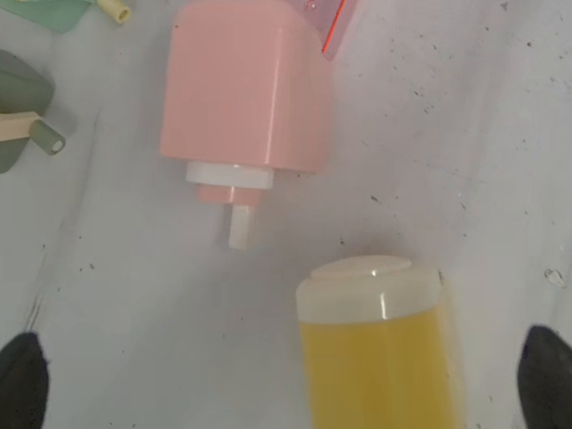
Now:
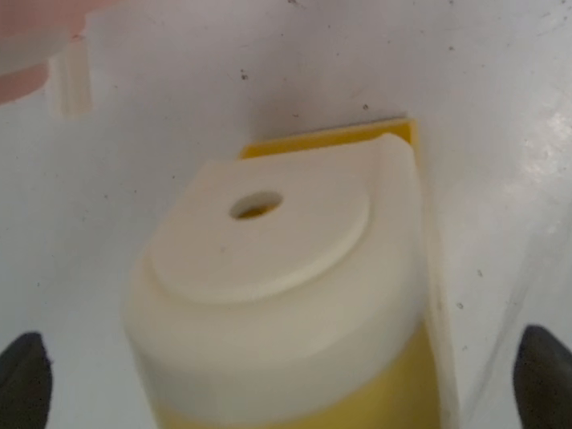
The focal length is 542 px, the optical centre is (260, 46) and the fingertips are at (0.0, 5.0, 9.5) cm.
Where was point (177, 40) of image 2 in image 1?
[305, 216]
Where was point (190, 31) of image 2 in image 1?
[313, 212]
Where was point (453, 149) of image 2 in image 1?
[468, 297]
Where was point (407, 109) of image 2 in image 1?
[440, 268]
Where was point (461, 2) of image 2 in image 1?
[469, 208]
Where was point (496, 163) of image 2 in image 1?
[496, 306]
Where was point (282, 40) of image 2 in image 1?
[367, 222]
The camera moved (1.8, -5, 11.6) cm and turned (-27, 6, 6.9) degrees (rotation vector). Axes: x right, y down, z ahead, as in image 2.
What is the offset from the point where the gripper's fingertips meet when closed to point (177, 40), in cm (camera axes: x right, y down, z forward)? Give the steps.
Match in image 1: (305, 216)
Lens distortion: small, but non-square pixels can throw off triangulation
Depth: about 14.7 cm
Right of the camera = (x - centre x) * depth / focal length = (177 - 260) * 14.7 / 542 = -2.3 cm
Down from the camera = (y - centre y) * depth / focal length = (40 - 46) * 14.7 / 542 = -0.2 cm
Offset = (right, down, depth) - fingertips = (-2.3, -0.2, 14.7) - (0.0, 5.0, 9.5) = (-2.3, -5.2, 5.2) cm
If I closed now, would that point be between the fingertips? no
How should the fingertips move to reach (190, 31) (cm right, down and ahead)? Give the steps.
Match in image 1: (313, 212)
Lens distortion: small, but non-square pixels can throw off triangulation
Depth: about 14.6 cm
Right of the camera = (x - centre x) * depth / focal length = (190 - 260) * 14.6 / 542 = -1.9 cm
Down from the camera = (y - centre y) * depth / focal length = (31 - 46) * 14.6 / 542 = -0.4 cm
Offset = (right, down, depth) - fingertips = (-1.9, -0.4, 14.6) - (0.0, 5.0, 9.5) = (-1.9, -5.4, 5.1) cm
If I closed now, would that point be between the fingertips? no
